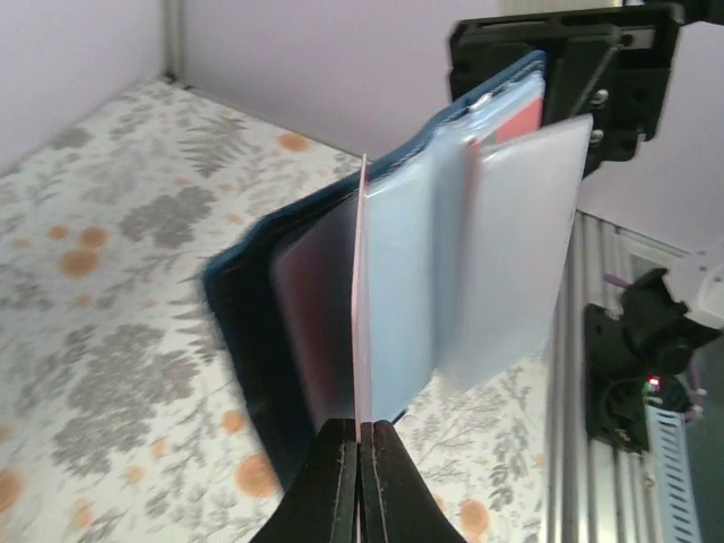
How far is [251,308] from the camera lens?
0.347 feet

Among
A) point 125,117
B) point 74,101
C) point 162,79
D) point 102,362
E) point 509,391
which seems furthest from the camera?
point 162,79

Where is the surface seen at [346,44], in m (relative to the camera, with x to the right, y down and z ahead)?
(-0.024, -0.347, 0.745)

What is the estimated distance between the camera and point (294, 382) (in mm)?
120

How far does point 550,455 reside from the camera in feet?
1.699

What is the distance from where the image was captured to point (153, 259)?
1.825 feet

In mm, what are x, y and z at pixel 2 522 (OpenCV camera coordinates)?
(-275, 192, 364)

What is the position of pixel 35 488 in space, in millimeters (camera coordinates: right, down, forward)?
(-262, 174, 383)

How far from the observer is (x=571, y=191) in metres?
0.160

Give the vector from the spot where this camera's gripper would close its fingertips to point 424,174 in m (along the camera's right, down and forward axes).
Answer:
(0.018, -0.061, 0.041)

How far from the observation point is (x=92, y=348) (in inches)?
18.50

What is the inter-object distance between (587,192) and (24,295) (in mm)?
792

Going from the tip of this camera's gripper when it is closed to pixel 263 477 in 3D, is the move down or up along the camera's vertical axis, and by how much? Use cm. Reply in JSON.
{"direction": "down", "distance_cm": 14.9}

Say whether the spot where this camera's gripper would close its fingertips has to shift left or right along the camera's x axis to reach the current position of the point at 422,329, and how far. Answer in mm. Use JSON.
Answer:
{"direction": "right", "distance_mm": 20}

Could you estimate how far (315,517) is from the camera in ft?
0.195

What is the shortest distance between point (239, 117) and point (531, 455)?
0.631 m

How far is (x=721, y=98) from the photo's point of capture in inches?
25.84

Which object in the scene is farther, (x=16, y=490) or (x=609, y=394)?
(x=609, y=394)

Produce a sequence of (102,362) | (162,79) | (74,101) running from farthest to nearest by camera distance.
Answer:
1. (162,79)
2. (74,101)
3. (102,362)

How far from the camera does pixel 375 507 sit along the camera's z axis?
0.064 m

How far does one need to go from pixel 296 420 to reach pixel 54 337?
44.5cm

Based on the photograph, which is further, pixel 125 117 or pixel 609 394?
pixel 125 117

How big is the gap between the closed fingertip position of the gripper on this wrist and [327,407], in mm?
35

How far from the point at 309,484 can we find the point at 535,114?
0.157 meters

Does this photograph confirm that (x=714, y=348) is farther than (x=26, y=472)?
Yes

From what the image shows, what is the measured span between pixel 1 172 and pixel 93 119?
0.501ft

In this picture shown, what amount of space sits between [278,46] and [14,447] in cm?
64.9
